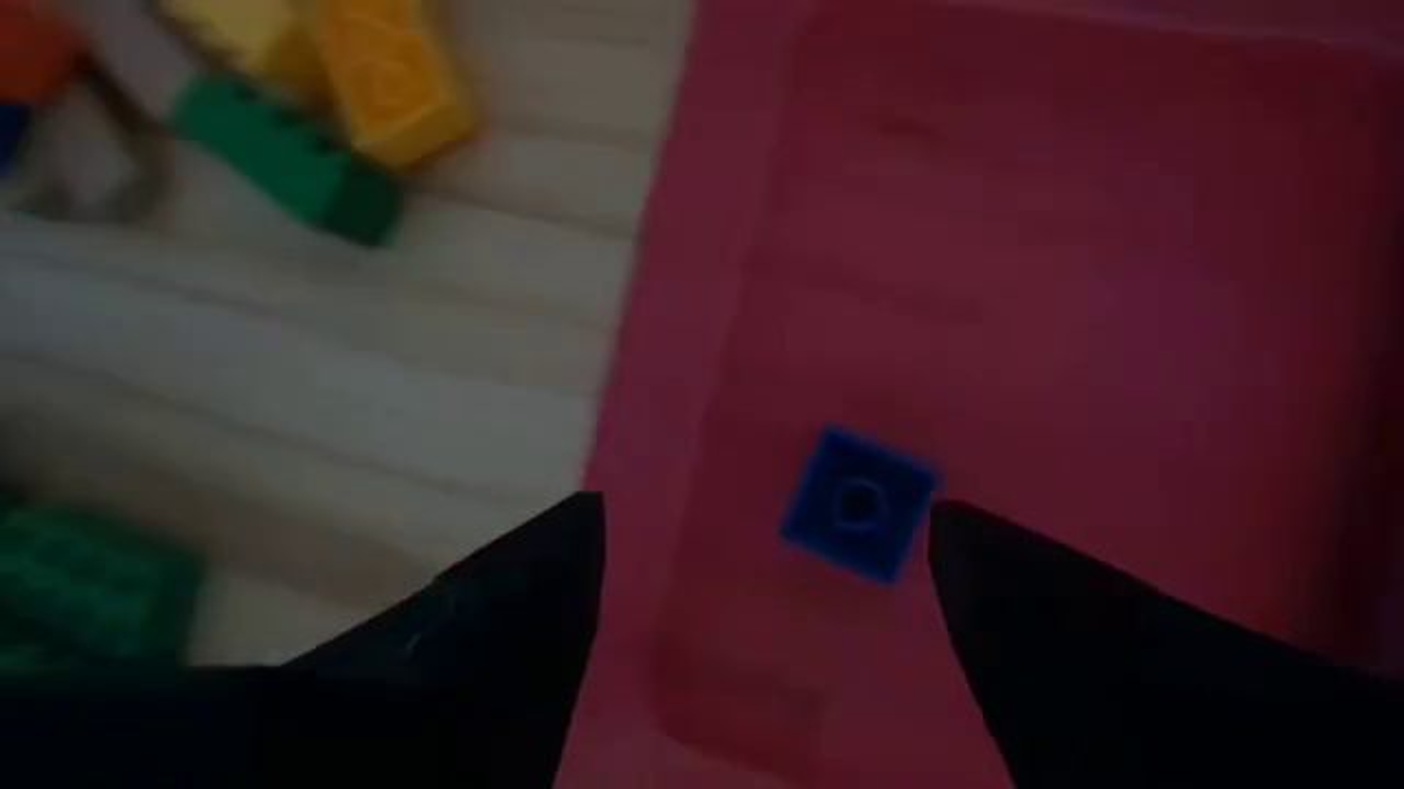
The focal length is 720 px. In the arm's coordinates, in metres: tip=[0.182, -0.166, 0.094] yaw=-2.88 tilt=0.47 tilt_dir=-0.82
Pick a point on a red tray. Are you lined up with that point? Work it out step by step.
Red tray: pixel (1054, 261)
Spot straight below the gripper: (822, 485)
Gap right in the image ≈ 0.063 m
Gap up in the image ≈ 0.063 m
Image right, in the arm's axes = (cos(yaw), sin(yaw)) = (cos(-2.88), sin(-2.88)) = (-0.966, -0.259)
Image up, in the arm's axes = (-sin(yaw), cos(yaw)) = (0.259, -0.966)
Move = gap right × image right + gap up × image up = 0.063 × (-0.966, -0.259) + 0.063 × (0.259, -0.966) = (-0.045, -0.077) m
Target = tip + move = (0.182, -0.166) + (-0.045, -0.077) = (0.137, -0.243) m
Length of the move = √((-0.045)² + (-0.077)²) = 0.089 m
Lined up (within 0.02 m)? 0.089 ≥ 0.02, so no
